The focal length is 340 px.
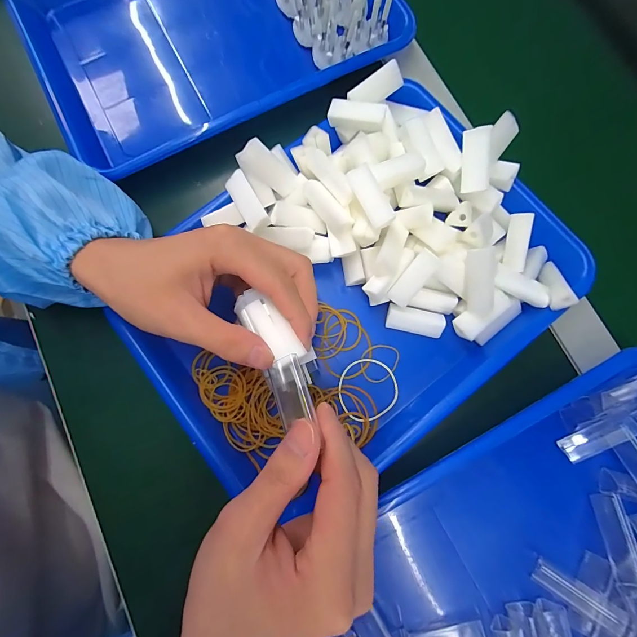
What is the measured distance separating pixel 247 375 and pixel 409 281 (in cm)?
14.7

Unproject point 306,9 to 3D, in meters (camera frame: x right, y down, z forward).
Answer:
(-0.011, -0.293, 0.326)

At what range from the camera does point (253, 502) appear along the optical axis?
0.519 feet

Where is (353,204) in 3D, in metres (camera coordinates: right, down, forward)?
(0.028, -0.090, 0.273)

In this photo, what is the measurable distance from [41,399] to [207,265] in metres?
0.30

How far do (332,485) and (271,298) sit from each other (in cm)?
10.4

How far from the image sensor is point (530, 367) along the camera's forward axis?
295mm

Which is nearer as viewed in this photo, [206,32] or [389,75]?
[389,75]

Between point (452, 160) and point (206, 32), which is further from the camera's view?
point (206, 32)

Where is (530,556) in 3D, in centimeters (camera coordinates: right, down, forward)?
(15.7, 17.6, 25.5)

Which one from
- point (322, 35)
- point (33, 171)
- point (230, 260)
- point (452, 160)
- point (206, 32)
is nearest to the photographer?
point (230, 260)

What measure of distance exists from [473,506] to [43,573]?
360 mm

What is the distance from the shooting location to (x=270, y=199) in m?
0.28

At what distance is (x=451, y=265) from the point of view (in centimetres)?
25.5

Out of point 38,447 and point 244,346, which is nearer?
point 244,346

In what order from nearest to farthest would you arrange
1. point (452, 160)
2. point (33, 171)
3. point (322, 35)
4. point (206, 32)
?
point (33, 171) < point (452, 160) < point (322, 35) < point (206, 32)

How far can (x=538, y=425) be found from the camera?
0.890ft

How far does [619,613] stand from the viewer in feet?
0.74

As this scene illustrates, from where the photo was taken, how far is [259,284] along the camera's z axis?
0.656 ft

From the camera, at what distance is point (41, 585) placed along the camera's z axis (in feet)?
0.93

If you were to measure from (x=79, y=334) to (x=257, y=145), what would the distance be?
243 millimetres

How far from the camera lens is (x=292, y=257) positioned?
0.23m

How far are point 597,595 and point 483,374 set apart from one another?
0.16m
